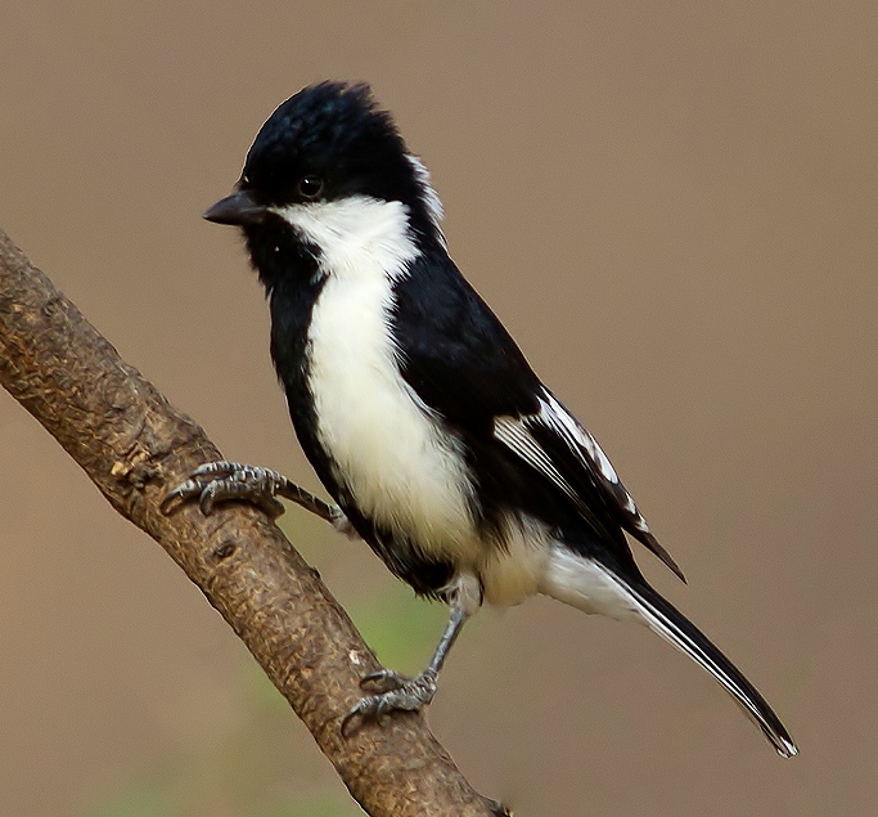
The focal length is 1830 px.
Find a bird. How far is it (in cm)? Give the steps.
Location: (424, 400)
Endpoints: (260, 133), (784, 755)
Apparent span = √((784 - 260)² + (755 - 133)²) = 813 px
Real span ≈ 11.9 cm
Distance from the camera = focal length · real span / apparent span = 1830 · 11.9 / 813 = 26.8 cm
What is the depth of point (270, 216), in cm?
26.8
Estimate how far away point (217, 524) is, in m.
0.247
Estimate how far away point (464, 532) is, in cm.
27.0
